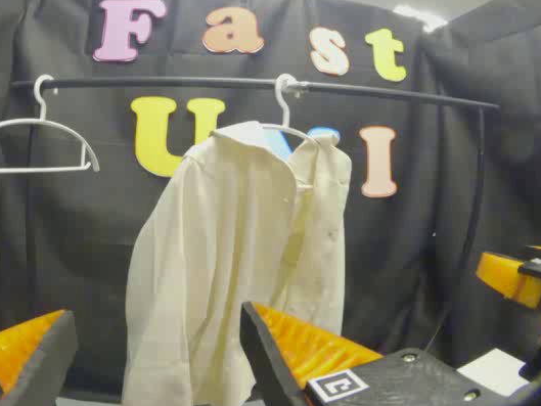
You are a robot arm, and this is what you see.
estimated 3D distance, point (119, 144) to point (201, 130): 31.0 centimeters.
range point (239, 49) to point (8, 233): 124.0 centimeters.
point (119, 144) observed depth: 105.0 centimeters.
